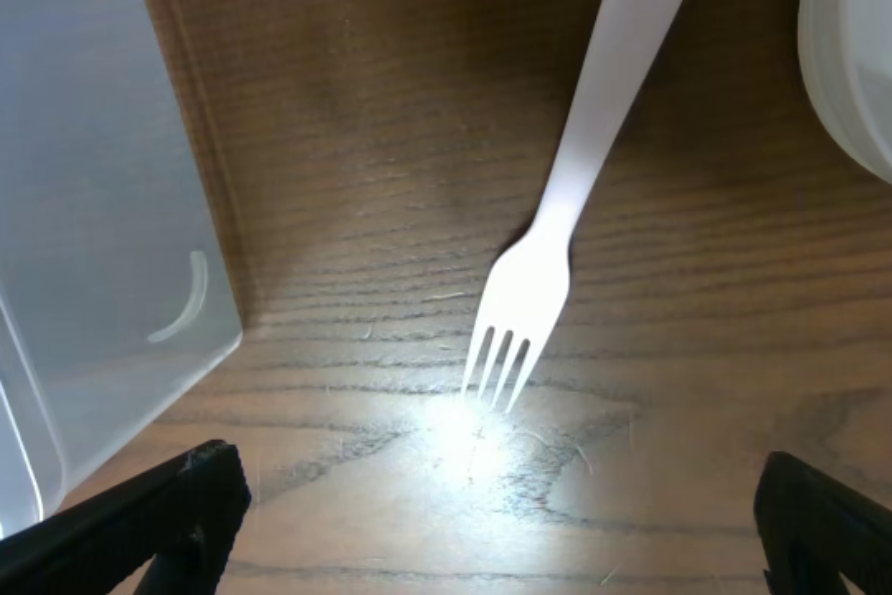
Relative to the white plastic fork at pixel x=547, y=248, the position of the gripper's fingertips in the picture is lower.
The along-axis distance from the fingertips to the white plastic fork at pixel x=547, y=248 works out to 3 in.
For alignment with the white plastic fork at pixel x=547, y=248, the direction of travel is right.
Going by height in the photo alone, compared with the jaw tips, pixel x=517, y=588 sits lower.
